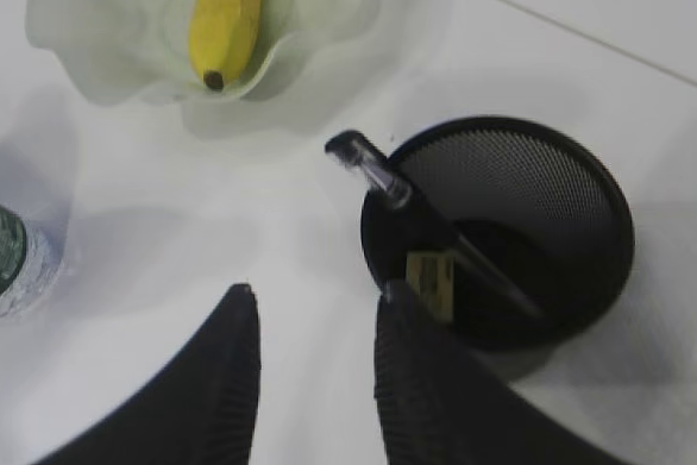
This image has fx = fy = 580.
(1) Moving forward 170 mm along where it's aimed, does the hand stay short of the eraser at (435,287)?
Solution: No
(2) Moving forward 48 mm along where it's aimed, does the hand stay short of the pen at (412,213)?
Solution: Yes
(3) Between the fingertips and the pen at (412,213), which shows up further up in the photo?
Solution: The pen at (412,213)
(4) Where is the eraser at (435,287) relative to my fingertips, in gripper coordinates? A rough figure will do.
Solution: Right 56 mm, down 77 mm and forward 113 mm
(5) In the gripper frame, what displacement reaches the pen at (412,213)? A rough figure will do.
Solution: Right 37 mm, down 24 mm and forward 83 mm
